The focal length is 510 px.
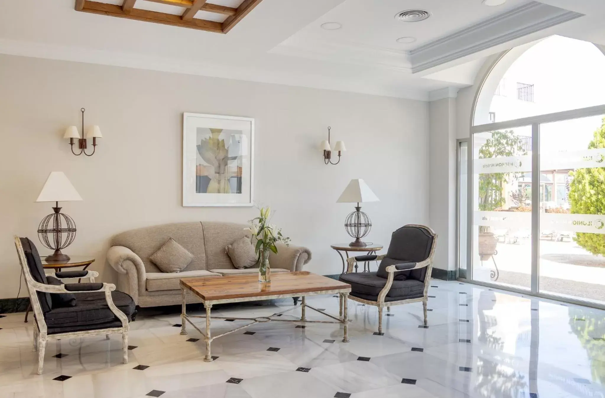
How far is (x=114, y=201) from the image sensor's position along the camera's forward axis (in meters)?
6.18

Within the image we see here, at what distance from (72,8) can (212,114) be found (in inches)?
90.1

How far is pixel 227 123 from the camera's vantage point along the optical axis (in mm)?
6766

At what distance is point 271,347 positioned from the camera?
4516 millimetres

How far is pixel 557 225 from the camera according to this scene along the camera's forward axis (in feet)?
21.5

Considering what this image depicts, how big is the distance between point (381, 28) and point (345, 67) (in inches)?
42.0

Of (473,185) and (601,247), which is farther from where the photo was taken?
(473,185)

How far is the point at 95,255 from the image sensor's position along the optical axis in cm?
607

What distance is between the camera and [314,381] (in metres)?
3.68

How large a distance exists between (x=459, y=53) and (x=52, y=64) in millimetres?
4792

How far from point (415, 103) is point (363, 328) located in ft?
14.4

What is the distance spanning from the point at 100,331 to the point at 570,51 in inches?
246

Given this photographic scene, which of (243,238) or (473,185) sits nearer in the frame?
(243,238)

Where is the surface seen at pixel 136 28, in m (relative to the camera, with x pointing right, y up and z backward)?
(-1.71, 1.76, -5.26)

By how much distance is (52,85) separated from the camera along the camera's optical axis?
5871mm

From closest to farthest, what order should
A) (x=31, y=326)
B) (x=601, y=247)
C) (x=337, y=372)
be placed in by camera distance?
(x=337, y=372) → (x=31, y=326) → (x=601, y=247)

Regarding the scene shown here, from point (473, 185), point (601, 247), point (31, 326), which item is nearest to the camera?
point (31, 326)

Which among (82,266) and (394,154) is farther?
(394,154)

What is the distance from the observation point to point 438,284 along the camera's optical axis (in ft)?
25.1

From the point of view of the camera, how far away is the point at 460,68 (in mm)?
7559

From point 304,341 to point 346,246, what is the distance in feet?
7.95

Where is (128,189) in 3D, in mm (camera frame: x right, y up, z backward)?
(-2133, 116, -6254)

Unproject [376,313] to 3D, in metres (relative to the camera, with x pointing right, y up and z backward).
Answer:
(0.86, -1.31, -5.89)
